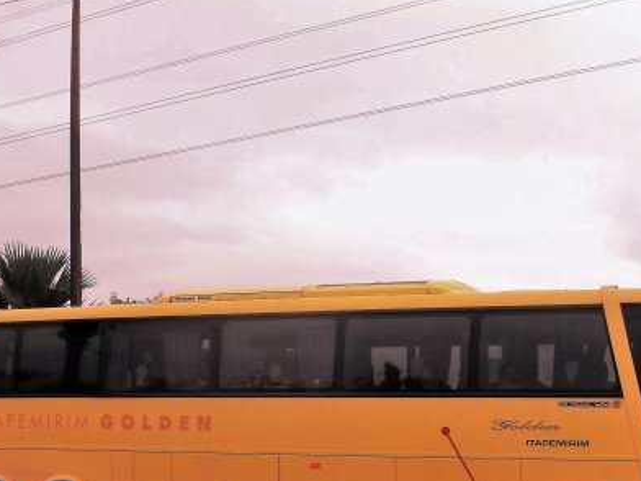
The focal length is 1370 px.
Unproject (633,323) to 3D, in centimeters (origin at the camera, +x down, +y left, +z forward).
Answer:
(99, -375, 1630)

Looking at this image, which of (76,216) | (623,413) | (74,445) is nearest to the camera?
(623,413)

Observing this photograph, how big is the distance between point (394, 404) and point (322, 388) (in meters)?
1.04

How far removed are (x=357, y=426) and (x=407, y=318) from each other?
1.54 metres

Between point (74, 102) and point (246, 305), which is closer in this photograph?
point (246, 305)

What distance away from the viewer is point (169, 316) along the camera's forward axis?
19.3m

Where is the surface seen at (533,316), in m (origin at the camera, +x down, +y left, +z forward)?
(0.94, -2.65, 16.88)

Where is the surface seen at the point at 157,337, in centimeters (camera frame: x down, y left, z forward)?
(137, 230, 1930)

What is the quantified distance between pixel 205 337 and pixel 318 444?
233cm

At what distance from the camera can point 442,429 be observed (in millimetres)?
17019

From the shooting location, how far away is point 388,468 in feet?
56.7

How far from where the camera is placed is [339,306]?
18.1 metres

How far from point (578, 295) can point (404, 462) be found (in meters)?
3.03

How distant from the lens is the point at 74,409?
1980cm

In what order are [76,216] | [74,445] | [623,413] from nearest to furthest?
1. [623,413]
2. [74,445]
3. [76,216]

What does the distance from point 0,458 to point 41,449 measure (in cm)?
77

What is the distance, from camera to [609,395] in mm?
16161

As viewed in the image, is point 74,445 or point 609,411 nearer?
point 609,411

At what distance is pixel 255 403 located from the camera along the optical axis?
721 inches

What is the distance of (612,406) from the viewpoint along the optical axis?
16124 millimetres

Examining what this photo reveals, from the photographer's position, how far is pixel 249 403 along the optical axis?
18353 mm

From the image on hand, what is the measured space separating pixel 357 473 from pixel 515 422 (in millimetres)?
2230

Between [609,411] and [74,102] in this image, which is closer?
[609,411]
